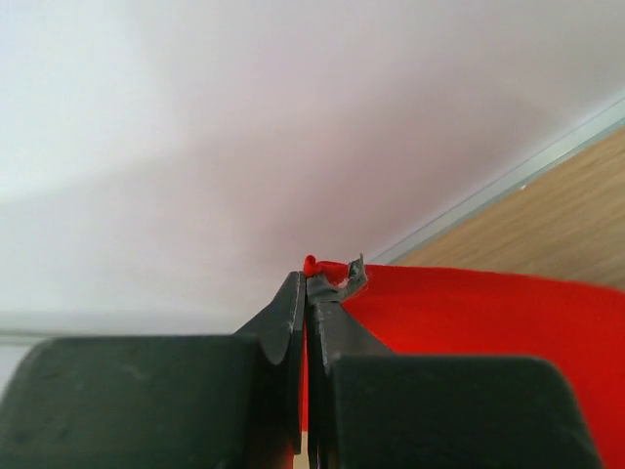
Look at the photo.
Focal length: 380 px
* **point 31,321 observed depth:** 74.9 centimetres
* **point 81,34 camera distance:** 30.7 centimetres
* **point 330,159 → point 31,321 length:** 69.5 centimetres
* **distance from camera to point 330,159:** 47.1 centimetres
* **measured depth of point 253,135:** 42.1 centimetres
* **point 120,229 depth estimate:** 53.3 centimetres
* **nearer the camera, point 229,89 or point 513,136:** point 229,89
